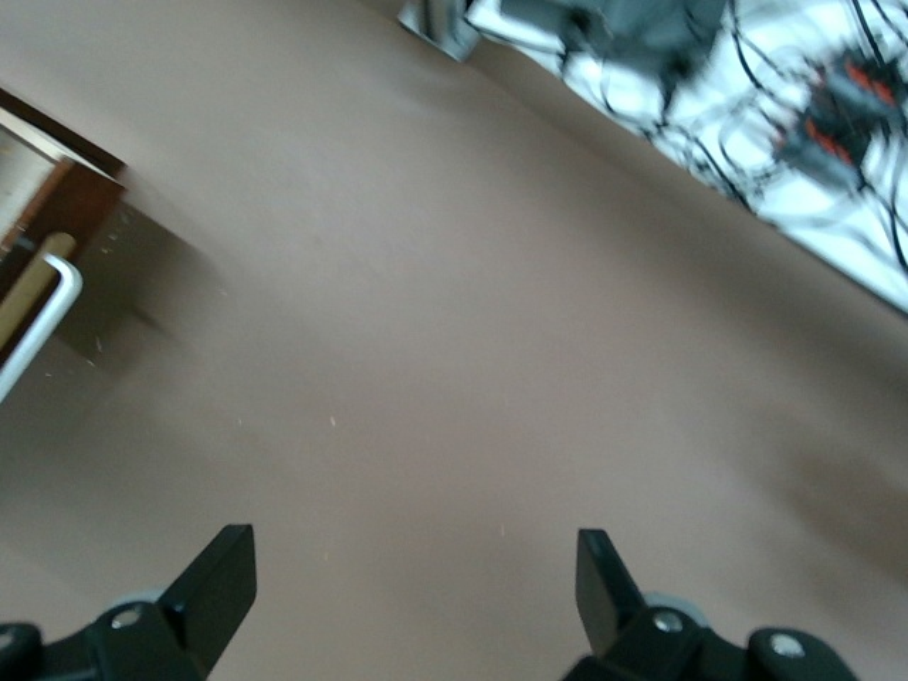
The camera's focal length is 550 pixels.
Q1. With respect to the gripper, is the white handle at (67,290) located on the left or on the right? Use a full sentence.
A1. From the hand's current position, the white handle at (67,290) is to the left.

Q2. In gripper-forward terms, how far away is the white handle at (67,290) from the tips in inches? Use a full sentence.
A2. Only counting the approach direction, the white handle at (67,290) is forward of the fingertip plane by 12.1 inches.

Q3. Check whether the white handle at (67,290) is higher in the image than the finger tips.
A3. Yes.

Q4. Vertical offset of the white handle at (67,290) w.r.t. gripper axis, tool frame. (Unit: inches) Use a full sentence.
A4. The vertical component of the white handle at (67,290)'s offset from the gripper axis, in the wrist image, is 2.7 inches up.

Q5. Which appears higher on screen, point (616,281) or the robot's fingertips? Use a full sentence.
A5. In the photo, point (616,281) appears higher than the robot's fingertips.

